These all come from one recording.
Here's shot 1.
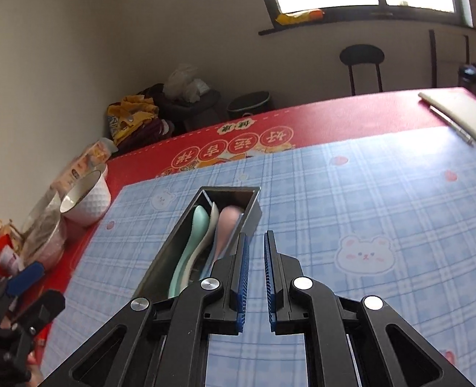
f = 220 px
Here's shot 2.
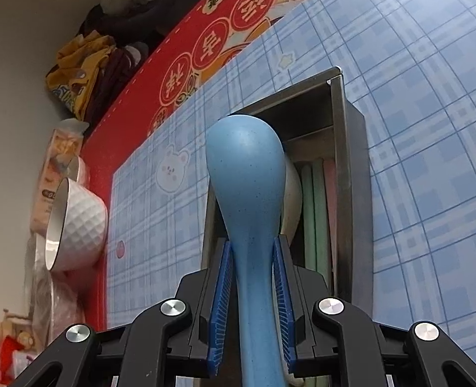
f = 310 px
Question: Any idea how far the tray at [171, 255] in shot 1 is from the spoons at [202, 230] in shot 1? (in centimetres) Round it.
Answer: I'd say 5 centimeters.

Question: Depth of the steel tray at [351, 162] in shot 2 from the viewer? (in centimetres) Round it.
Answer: About 13 centimeters from the camera.

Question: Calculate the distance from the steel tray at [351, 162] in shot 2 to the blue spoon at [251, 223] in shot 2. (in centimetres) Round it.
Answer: Straight line: 5 centimeters.

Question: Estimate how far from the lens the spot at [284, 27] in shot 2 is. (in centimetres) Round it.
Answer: Around 24 centimeters.

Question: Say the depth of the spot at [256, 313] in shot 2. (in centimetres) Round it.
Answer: Around 11 centimeters.

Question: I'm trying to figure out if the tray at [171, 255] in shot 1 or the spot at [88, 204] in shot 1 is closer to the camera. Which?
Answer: The tray at [171, 255] in shot 1 sits closer.

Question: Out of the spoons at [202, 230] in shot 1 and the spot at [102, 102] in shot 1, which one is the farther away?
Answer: The spot at [102, 102] in shot 1.

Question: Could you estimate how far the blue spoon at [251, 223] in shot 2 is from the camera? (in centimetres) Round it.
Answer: Maybe 12 centimeters.

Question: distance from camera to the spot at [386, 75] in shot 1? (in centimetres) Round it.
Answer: Depth: 94 centimeters.

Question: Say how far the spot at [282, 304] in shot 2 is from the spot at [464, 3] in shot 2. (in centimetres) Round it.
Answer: Straight line: 20 centimeters.

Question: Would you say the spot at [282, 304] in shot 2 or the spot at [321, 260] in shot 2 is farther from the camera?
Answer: That would be the spot at [321, 260] in shot 2.

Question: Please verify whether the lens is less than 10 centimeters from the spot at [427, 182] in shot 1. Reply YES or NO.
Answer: NO

